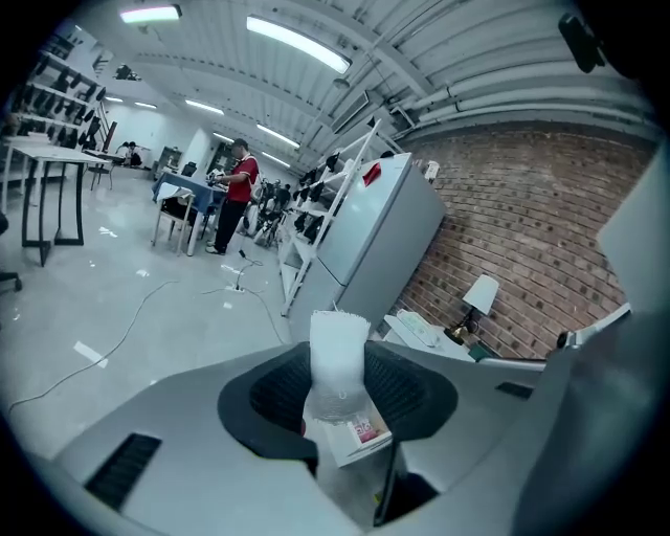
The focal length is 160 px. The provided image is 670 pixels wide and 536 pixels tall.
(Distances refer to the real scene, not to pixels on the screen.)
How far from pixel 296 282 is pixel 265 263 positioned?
1.289 metres

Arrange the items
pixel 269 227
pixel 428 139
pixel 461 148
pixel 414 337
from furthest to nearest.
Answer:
pixel 269 227 → pixel 428 139 → pixel 461 148 → pixel 414 337

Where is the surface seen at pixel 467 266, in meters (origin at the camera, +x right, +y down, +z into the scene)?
(0.882, 0.012, 0.874)

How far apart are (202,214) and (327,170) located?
159.9 centimetres

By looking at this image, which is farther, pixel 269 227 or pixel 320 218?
pixel 269 227

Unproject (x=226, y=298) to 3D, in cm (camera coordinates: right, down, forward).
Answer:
(-99.8, 31.7, 128.0)

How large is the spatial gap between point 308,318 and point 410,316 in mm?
751

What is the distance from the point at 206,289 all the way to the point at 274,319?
2.326ft

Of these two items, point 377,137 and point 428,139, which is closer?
point 377,137

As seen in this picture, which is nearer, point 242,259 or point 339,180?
point 339,180

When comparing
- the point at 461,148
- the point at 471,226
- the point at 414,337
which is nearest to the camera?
the point at 414,337

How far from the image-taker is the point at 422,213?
0.952 metres

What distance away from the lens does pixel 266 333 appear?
3.866 feet

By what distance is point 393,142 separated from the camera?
49.45 inches

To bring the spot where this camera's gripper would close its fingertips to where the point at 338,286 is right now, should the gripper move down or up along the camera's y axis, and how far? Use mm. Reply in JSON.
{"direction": "down", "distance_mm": 75}

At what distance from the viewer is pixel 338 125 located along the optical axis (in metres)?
2.308

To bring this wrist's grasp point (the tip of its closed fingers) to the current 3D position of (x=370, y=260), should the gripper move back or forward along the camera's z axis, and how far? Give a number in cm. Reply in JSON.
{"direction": "forward", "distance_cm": 82.1}

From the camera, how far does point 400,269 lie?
1.071 m

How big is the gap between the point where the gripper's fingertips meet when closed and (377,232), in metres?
0.835

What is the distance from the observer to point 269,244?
327.0 centimetres

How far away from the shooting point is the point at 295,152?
4.081 metres

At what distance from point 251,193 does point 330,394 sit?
2204mm

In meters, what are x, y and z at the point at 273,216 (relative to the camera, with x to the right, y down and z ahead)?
(-1.633, -1.300, 3.982)

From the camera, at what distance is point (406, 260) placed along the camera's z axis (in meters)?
1.060

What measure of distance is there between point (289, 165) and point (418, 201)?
4644 millimetres

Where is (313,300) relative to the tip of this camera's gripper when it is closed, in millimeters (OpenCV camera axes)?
(-164, 212, 1022)

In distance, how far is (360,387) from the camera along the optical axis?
0.089 metres
